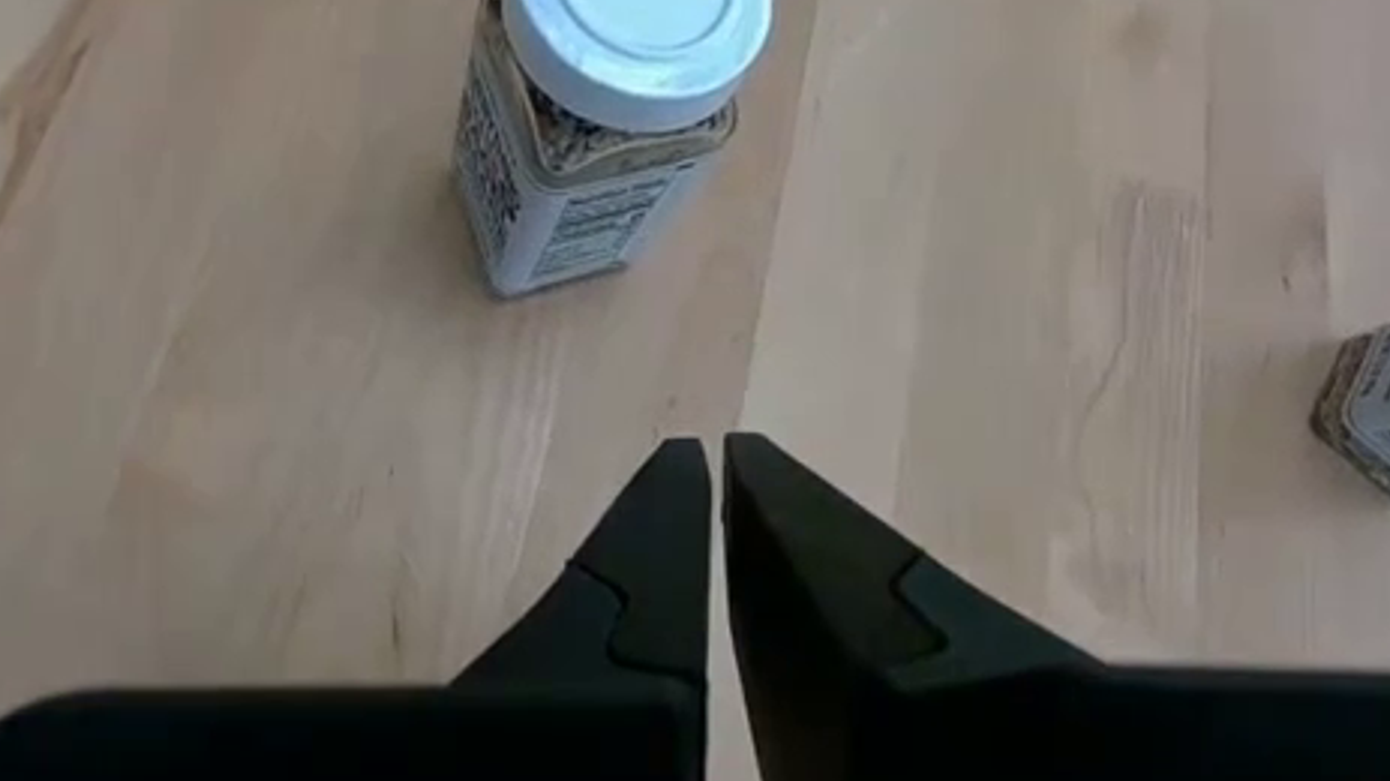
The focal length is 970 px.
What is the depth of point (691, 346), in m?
0.259
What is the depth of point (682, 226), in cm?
26.9
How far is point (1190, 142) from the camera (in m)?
0.320
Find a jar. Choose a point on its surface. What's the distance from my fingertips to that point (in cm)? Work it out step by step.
Where the fingertips would meet: at (699, 478), depth ≈ 10.9 cm
Jar: at (622, 22), depth ≈ 15.7 cm
Ahead = object depth − fingertip depth = 15.7 − 10.9 = 4.8 cm
Right of the fingertips ≈ -0.8 cm
Down from the fingertips ≈ -6.5 cm
Total distance = √(ahead² + right² + down²) = √(4.8² + (-0.8)² + (-6.5)²) = 8.1 cm
